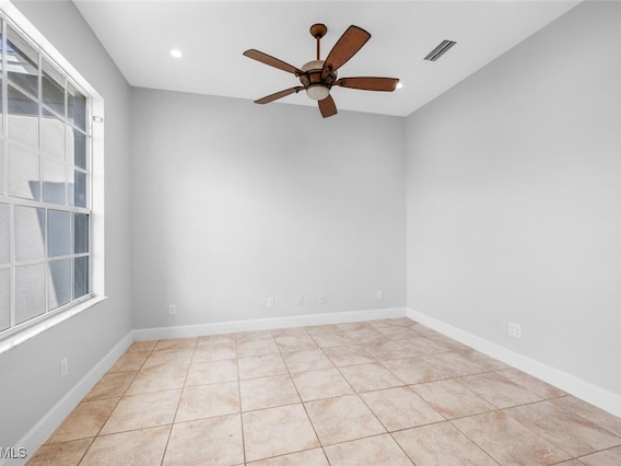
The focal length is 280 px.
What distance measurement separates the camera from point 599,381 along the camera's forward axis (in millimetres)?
2226

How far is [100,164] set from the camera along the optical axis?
2607 millimetres

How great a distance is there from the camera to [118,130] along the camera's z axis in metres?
2.98

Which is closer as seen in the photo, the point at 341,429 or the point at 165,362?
the point at 341,429

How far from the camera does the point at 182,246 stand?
3519 millimetres

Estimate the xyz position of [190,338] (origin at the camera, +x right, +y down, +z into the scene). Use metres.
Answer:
(-1.51, 1.33, 3.48)

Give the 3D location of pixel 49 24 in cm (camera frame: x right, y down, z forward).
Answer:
(-173, -138, 179)

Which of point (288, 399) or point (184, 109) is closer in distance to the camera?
point (288, 399)

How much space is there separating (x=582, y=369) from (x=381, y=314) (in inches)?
89.6

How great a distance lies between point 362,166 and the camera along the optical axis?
14.0 feet

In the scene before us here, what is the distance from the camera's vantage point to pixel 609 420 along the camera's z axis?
207 cm

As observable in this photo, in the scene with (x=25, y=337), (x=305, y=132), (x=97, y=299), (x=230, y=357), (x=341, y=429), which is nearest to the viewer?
(x=25, y=337)

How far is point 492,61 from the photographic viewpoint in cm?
302

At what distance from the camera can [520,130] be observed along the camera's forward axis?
9.13 ft

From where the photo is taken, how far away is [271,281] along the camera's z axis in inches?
151

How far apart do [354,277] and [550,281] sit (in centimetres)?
223

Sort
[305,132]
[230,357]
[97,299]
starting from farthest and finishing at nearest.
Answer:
[305,132] → [230,357] → [97,299]

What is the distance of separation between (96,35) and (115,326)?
278 cm

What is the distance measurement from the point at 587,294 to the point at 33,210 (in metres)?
4.09

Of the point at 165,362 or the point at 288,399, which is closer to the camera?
the point at 288,399

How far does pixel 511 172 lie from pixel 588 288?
1.21 metres

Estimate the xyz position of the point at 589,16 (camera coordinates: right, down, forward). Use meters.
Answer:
(2.15, -1.67, 2.25)

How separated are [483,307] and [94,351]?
3.89 meters
